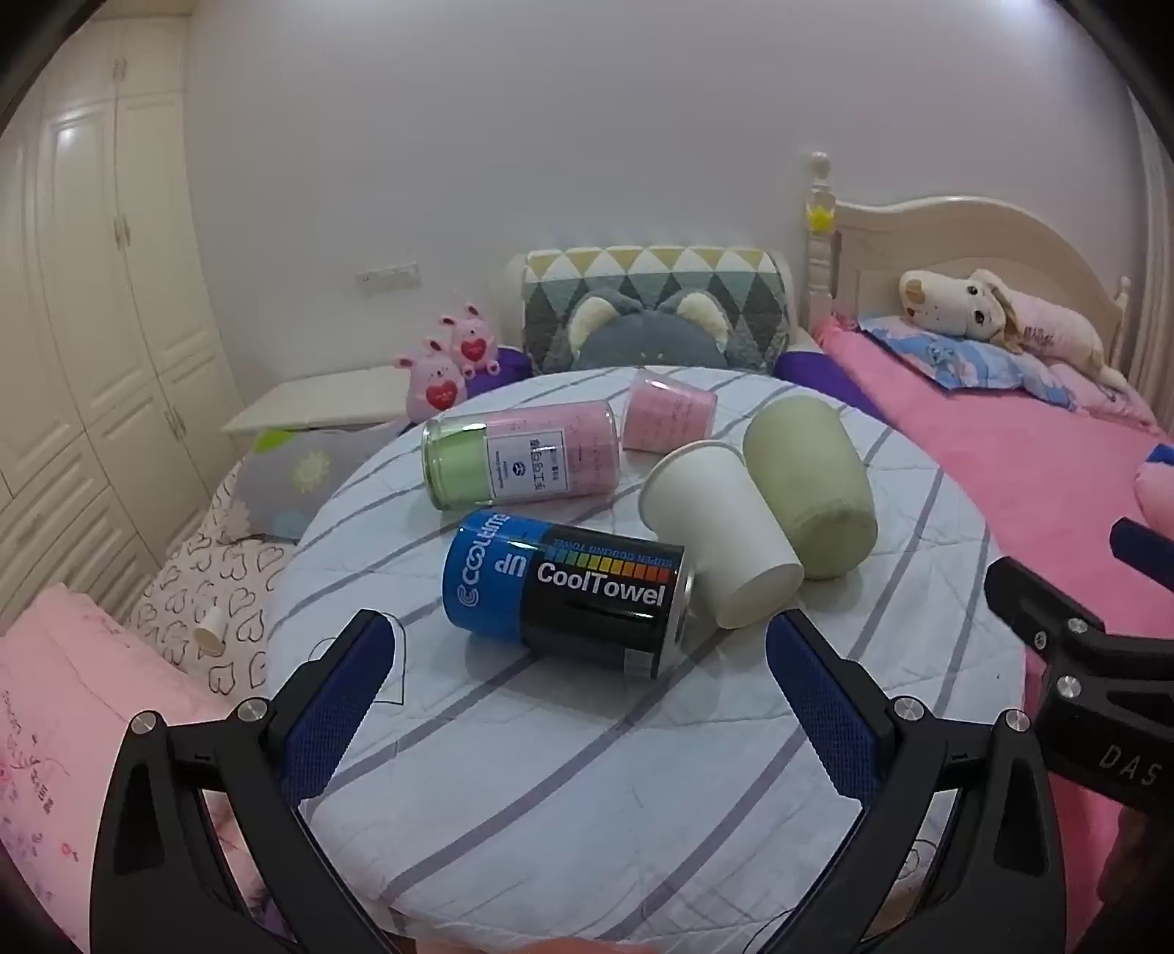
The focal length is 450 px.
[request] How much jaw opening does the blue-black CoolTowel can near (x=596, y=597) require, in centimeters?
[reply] 6.0cm
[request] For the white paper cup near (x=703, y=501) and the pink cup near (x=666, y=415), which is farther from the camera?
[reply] the pink cup
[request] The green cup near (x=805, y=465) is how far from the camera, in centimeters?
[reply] 23.5cm
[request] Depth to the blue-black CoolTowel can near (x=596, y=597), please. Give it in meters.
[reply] 0.184m
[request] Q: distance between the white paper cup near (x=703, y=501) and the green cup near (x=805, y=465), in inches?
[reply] 2.7in
